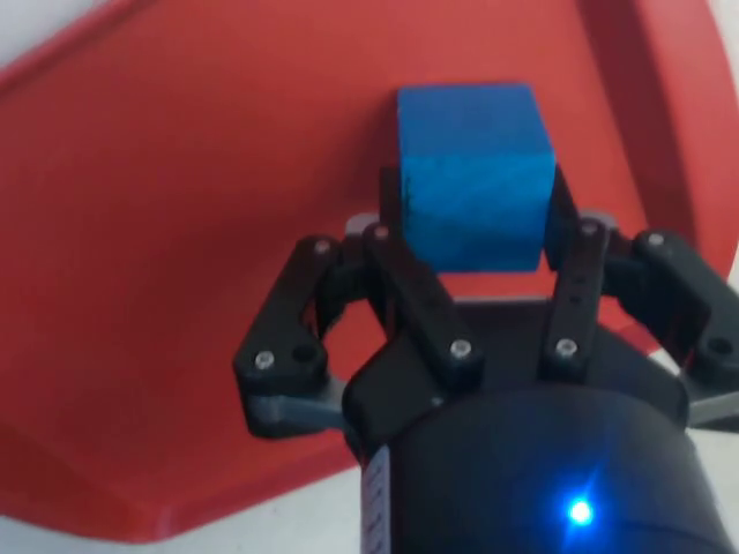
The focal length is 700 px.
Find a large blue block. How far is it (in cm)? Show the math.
Position in the image: (471, 174)
Endpoints: (399, 181), (555, 177)
Span in pixels = √((555 - 399)² + (181 - 177)²) = 156 px
True span ≈ 4.5 cm
Distance = focal length · true span / span in pixels = 700 · 4.5 / 156 = 20.2 cm
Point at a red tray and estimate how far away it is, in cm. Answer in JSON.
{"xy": [208, 207], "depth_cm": 28.5}
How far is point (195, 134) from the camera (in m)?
0.263
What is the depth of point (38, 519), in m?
0.375
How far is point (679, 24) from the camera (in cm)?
22.1
